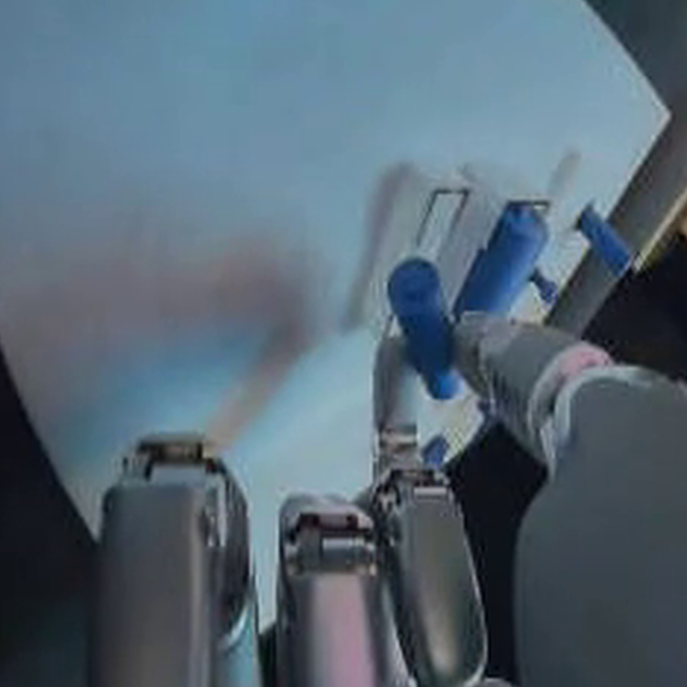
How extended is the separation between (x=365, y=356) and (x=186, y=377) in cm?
8.3

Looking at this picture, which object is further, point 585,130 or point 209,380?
point 585,130

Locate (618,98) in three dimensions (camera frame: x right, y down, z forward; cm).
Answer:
(13.7, -11.8, 17.1)

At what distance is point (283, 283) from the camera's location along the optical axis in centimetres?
12.2

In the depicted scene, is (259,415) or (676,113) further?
(676,113)

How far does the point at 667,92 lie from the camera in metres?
0.209

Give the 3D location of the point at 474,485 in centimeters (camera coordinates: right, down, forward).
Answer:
(20.4, 18.0, 58.5)

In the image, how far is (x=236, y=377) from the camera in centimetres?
13.0

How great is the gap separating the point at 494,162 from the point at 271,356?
0.104m

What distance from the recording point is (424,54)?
102 mm

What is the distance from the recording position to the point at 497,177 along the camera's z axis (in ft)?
0.519

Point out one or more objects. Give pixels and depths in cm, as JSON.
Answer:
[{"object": "block", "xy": [503, 262], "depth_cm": 14.8}]

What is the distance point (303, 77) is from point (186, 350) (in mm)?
63

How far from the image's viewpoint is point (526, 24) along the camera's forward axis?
4.40 inches

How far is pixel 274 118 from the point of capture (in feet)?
0.297

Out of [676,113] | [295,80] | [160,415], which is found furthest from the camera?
[676,113]

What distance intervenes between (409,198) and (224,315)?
0.062 meters

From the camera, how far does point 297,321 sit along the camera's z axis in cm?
13.6
